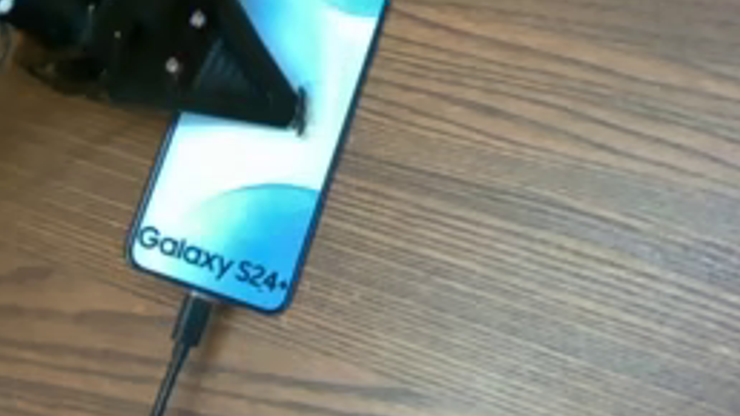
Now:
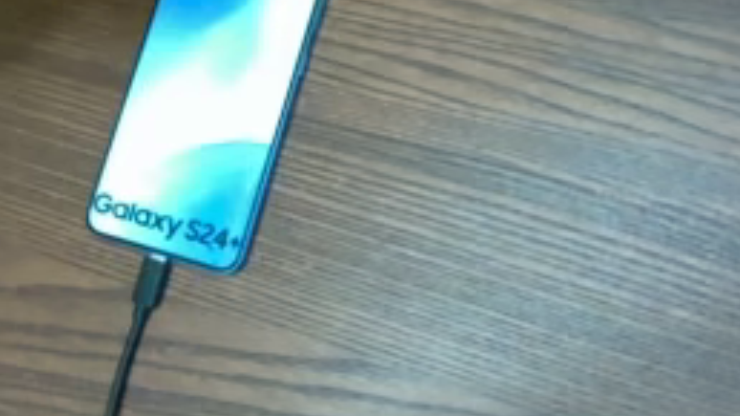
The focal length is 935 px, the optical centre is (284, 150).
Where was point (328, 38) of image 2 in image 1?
[378, 77]
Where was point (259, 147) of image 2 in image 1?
[304, 190]
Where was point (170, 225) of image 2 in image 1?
[221, 264]
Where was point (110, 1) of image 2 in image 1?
hidden
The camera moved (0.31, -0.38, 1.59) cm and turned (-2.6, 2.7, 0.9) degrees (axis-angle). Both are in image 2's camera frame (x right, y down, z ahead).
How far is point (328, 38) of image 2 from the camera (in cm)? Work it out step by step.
Same point in image 1: (378, 77)
Lens distortion: small
Without the rotation = (378, 77) rotated by (2.6, -2.7, -0.9) degrees = (333, 33)
Parallax in x = 333 - 328 = 5 px, too small to triangulate
Depth by eye ≈ 40.7 cm
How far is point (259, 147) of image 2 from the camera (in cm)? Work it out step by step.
Same point in image 1: (304, 190)
Lens distortion: small
Without the rotation = (304, 190) rotated by (2.6, -2.7, -0.9) degrees = (260, 148)
Parallax in x = 260 - 259 = 1 px, too small to triangulate
Depth by eye ≈ 39.7 cm
